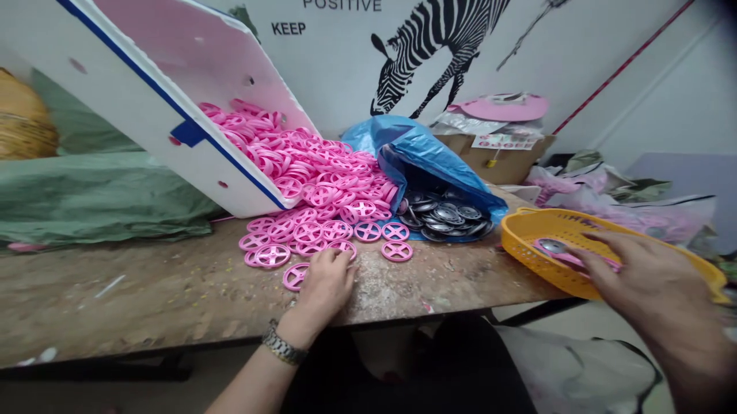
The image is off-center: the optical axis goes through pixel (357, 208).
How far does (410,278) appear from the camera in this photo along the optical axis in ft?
1.12

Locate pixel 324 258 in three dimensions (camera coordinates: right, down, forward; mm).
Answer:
(-53, 105, 292)

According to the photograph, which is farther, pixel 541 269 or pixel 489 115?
pixel 489 115

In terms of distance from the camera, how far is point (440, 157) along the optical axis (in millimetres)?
465

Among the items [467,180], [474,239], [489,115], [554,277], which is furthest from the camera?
[489,115]

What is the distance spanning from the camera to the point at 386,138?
64.0 cm

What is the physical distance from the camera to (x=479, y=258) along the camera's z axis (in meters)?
0.38

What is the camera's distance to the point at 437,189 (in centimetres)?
61.7

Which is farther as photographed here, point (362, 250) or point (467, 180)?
point (467, 180)

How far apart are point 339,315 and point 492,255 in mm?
344

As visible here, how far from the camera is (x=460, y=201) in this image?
0.49 metres

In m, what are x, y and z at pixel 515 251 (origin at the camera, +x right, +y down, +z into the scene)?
(0.306, 0.108, 0.354)

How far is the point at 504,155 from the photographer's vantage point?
3.156ft

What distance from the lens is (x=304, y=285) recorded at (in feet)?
0.87

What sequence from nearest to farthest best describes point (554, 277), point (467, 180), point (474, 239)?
1. point (554, 277)
2. point (474, 239)
3. point (467, 180)

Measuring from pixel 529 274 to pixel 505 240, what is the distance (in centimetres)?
8.8

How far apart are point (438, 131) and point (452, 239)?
102.5 centimetres

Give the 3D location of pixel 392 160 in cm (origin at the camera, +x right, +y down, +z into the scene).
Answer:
(8.2, -15.6, 43.7)

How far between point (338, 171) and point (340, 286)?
400 millimetres

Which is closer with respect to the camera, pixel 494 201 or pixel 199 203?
pixel 494 201

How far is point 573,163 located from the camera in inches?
51.67

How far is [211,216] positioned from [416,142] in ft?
1.96

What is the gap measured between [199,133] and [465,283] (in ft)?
1.94
